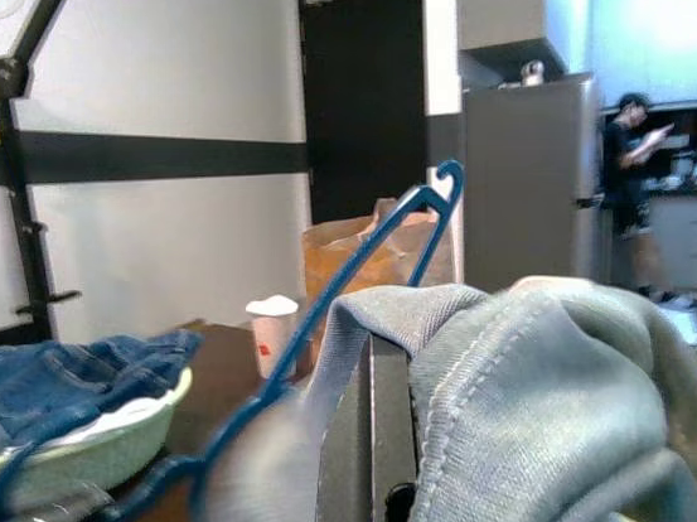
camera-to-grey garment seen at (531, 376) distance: 7.8 cm.
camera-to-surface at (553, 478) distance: 6.8 cm.
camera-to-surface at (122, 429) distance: 50.3 cm.
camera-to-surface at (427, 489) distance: 6.6 cm.
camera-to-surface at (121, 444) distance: 52.2 cm.
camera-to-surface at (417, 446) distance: 7.1 cm.
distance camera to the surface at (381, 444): 7.3 cm.
